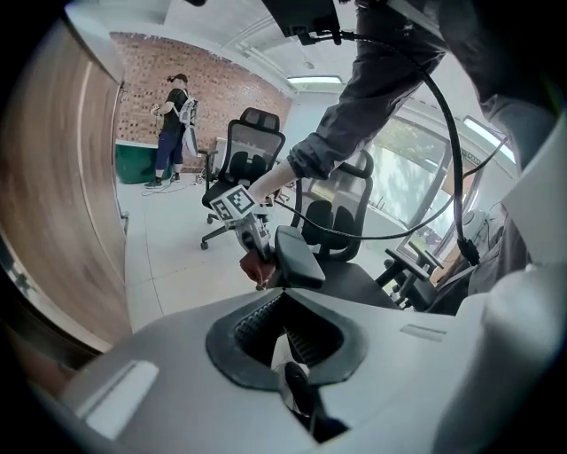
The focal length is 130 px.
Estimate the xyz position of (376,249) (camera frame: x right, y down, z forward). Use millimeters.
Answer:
(1664, 451, 2082)

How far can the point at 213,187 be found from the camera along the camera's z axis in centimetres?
93.6

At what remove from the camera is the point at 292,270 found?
0.771ft

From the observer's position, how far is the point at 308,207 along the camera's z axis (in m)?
0.635

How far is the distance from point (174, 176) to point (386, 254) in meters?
3.872

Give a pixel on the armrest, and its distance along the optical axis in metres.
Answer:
(299, 256), 0.280 metres

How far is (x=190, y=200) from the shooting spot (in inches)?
59.45

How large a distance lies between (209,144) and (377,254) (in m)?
3.837

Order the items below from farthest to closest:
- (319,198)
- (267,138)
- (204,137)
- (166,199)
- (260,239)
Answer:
(204,137), (166,199), (267,138), (319,198), (260,239)

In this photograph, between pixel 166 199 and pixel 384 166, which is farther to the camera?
pixel 384 166

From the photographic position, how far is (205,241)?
0.975 metres

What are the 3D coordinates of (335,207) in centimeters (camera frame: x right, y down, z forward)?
(27.5, -8.6, 68.0)

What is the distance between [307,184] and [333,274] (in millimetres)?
445

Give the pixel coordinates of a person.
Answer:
[173, 123]

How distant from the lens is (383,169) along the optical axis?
7.843ft

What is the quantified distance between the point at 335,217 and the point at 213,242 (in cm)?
99.1

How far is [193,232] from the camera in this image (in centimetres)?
109.4

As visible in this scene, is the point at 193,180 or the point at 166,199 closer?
the point at 166,199

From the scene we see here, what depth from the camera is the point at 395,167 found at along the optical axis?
7.275ft
